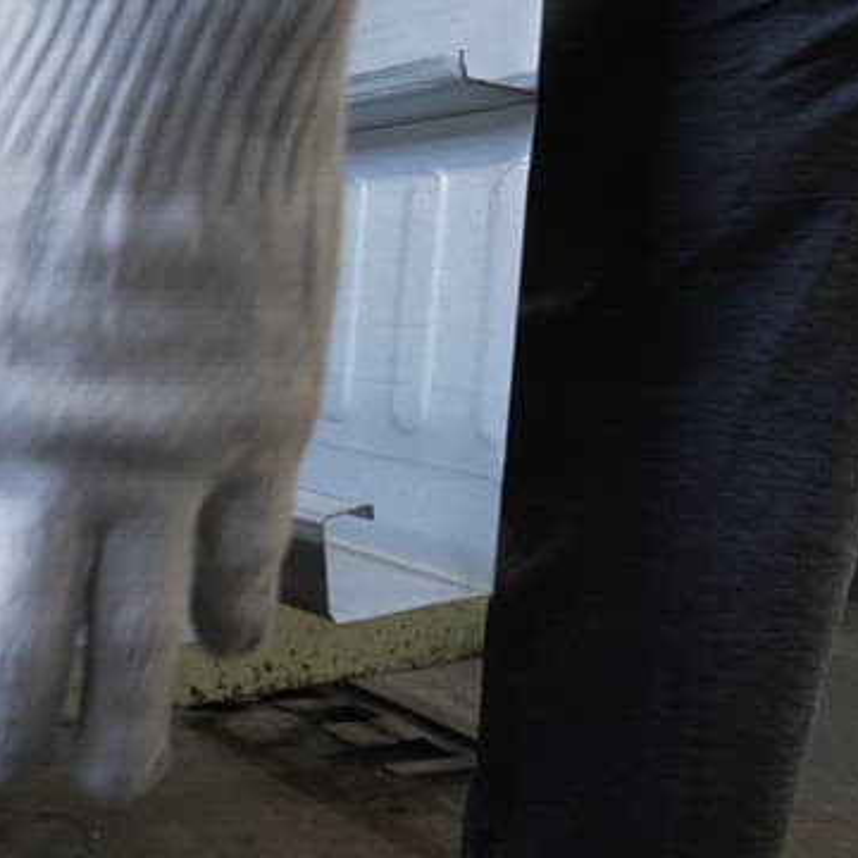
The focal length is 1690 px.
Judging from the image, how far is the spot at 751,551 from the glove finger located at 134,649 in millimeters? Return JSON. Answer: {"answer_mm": 188}
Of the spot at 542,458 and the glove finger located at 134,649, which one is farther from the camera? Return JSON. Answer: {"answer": "spot at 542,458"}
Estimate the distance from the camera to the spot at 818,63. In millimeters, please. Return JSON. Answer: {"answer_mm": 470}
